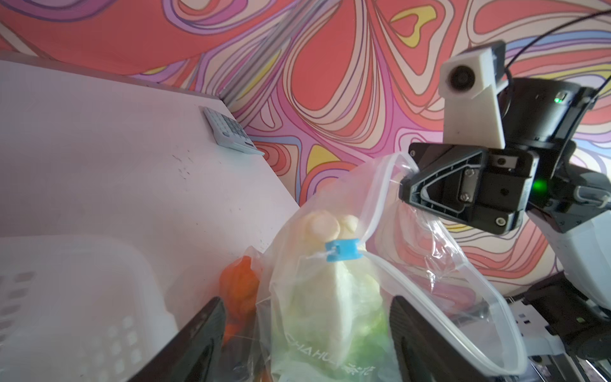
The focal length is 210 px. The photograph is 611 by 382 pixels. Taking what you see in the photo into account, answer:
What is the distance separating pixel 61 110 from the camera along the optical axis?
0.270 metres

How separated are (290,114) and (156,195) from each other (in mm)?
469

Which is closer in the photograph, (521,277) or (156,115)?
(156,115)

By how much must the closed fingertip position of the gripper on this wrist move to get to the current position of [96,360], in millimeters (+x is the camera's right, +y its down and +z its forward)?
(-178, 86, 86)

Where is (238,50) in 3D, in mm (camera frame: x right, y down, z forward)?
(-189, -351, 584)

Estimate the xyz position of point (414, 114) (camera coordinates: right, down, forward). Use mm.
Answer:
(301, -193, 600)

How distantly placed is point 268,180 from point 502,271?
0.756 metres

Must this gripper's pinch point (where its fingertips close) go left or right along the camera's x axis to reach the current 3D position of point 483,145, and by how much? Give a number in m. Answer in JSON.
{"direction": "right", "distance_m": 0.157}

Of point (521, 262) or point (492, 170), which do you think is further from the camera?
point (521, 262)

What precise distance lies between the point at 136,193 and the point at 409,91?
64.9 centimetres

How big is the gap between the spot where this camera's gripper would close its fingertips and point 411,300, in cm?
7.1

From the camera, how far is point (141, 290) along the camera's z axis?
0.760 ft

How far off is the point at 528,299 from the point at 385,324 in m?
0.412

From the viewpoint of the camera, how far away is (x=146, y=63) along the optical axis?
0.428m

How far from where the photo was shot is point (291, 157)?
715 mm

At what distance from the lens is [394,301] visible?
0.290 feet

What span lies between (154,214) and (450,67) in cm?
37.5

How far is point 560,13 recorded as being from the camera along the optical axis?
1.596 feet

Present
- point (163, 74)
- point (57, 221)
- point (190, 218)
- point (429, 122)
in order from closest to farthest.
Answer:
point (57, 221) → point (190, 218) → point (163, 74) → point (429, 122)

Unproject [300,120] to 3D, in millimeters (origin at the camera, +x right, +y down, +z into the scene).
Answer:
(-23, -199, 680)

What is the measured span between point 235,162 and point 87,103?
0.871 feet

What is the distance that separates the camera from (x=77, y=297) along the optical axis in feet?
0.627

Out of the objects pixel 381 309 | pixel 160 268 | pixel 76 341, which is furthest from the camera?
pixel 160 268

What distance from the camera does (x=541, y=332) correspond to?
0.332 meters

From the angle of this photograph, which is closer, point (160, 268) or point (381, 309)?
point (381, 309)

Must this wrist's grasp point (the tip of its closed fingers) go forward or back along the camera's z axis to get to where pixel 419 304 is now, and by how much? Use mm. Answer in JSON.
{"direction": "forward", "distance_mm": 31}

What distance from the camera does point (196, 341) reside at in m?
0.075
